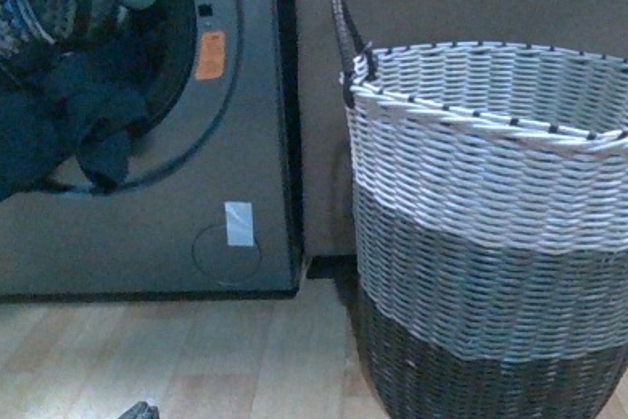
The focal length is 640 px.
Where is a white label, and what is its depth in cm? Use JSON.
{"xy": [239, 211], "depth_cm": 97.2}
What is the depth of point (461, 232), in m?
0.621
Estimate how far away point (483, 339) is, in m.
0.681
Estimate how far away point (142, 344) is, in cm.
97.8
